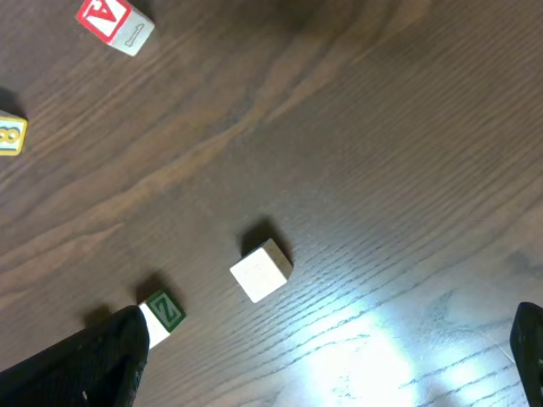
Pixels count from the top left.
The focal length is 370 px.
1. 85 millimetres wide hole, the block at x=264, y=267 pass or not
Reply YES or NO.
YES
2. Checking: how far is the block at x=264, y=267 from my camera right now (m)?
Roughly 0.254 metres.
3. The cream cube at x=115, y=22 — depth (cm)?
Maybe 24.3 centimetres.
